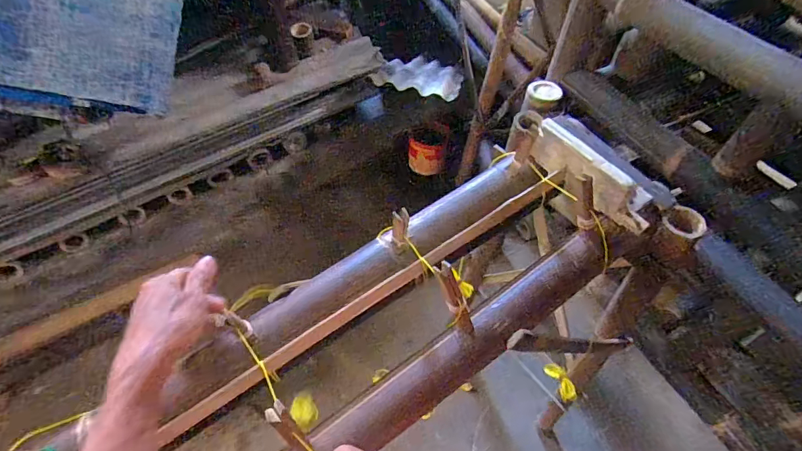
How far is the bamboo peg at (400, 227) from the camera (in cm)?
43.3
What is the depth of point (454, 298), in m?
0.395
